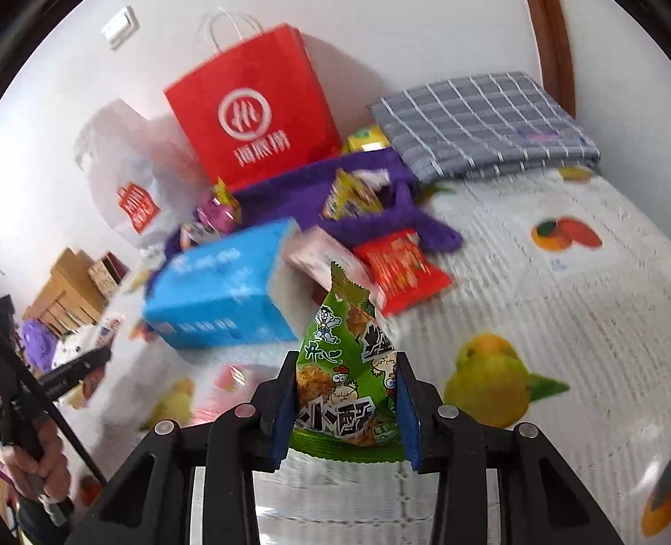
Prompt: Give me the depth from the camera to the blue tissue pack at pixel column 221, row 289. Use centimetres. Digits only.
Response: 18.5

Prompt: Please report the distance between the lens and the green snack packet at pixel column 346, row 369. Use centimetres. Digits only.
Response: 10.2

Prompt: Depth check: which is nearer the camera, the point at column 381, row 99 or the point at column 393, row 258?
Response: point at column 393, row 258

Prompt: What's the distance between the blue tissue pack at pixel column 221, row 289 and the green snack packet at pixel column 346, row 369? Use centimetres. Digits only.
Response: 12.3

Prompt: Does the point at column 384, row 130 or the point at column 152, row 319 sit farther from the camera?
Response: point at column 384, row 130

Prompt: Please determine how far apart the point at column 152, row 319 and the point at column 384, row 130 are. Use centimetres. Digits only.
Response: 38.8

